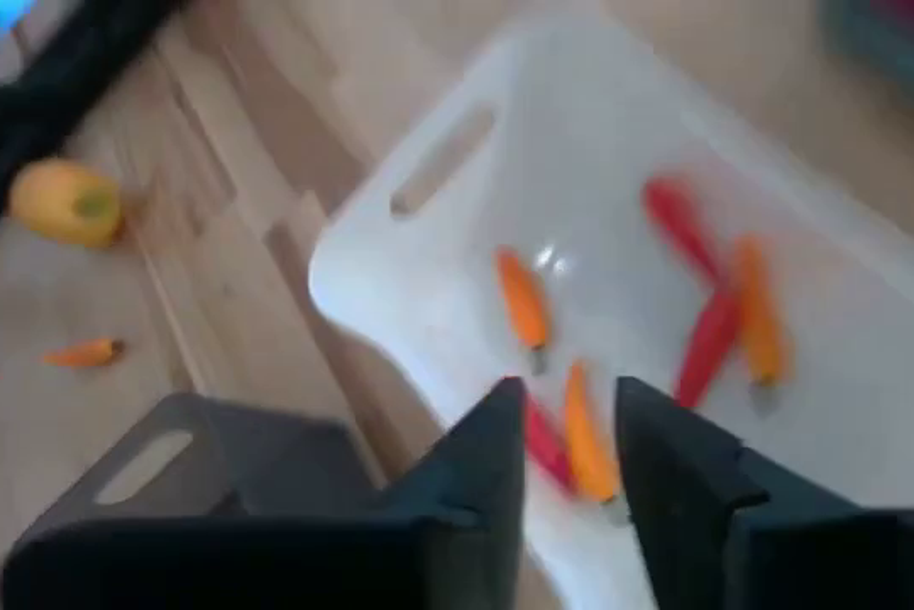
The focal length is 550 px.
Should the TCP slide left or right to align with the small carrot @ (x=95, y=353)?
=> Left
Is the gripper going to be short of the orange carrot @ (x=760, y=327) even after moving 5.8 centimeters in the direction it points?
=> Yep
If I wanted my jaws lined up with the orange carrot @ (x=760, y=327), how far would I slide sideways?
=> Right 7.7 centimeters
find the forward offset of the small carrot @ (x=95, y=353) from the fingertips along the gripper's pointing direction
=> 23.0 centimeters
